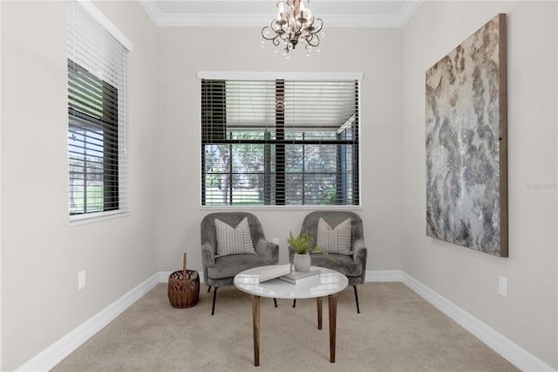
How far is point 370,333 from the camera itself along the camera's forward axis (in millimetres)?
2588

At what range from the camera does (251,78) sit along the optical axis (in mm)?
4031

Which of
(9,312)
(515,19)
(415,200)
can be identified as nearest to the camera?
(9,312)

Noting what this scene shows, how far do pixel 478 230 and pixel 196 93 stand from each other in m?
3.19

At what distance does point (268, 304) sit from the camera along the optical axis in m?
3.21

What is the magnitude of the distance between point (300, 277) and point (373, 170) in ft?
7.07

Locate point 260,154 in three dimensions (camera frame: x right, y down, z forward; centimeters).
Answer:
(-23, -38, 410)

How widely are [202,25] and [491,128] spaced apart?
322 centimetres

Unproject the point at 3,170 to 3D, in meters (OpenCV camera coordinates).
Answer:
(-1.44, -0.08, 1.78)

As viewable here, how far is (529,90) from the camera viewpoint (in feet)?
6.81

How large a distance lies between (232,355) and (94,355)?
917 millimetres

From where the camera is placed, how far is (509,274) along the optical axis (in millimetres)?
2252

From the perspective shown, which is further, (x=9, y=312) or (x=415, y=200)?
(x=415, y=200)

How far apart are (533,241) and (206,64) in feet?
11.6

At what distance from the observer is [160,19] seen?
12.9 feet

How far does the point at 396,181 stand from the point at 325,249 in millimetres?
1255

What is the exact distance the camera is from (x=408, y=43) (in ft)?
12.7

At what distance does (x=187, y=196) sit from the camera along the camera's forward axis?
400 cm

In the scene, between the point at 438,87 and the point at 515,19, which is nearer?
the point at 515,19

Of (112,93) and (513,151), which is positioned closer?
(513,151)

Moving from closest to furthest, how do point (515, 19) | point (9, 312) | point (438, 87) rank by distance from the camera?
point (9, 312) → point (515, 19) → point (438, 87)

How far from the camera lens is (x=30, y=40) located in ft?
6.47

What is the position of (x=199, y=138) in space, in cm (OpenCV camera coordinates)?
(-94, -56, 402)
